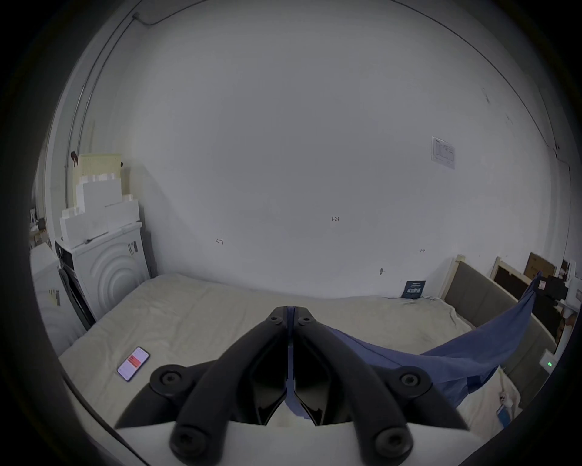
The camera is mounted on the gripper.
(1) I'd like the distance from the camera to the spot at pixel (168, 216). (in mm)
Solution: The depth is 958 mm.
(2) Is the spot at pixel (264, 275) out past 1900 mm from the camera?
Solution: Nope
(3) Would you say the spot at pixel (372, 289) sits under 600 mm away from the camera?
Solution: Nope
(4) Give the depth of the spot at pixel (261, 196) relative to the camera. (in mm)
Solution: Approximately 878 mm.
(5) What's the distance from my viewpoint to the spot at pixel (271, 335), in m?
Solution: Its depth is about 0.076 m.
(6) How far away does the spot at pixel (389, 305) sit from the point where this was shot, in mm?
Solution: Close to 866 mm.
